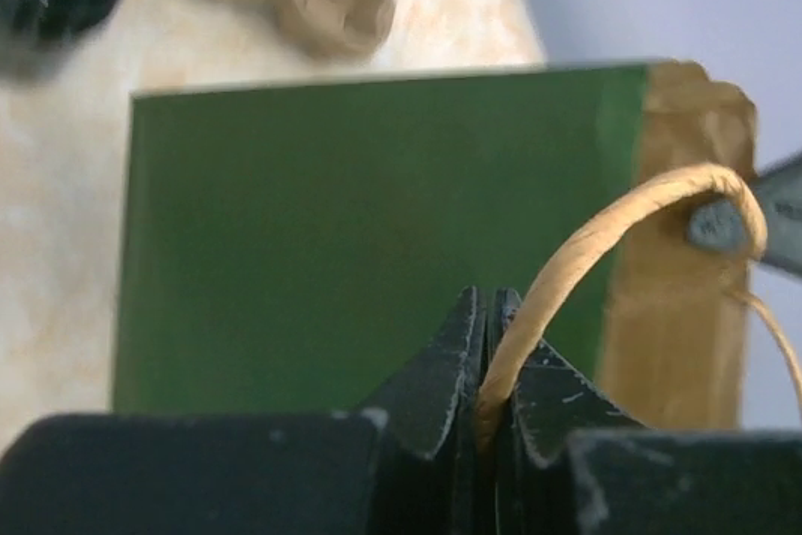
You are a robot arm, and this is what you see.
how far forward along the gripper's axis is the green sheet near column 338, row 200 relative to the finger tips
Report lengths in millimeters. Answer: roughly 55 mm
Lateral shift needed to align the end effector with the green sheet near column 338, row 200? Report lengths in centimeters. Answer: 4.8 cm left
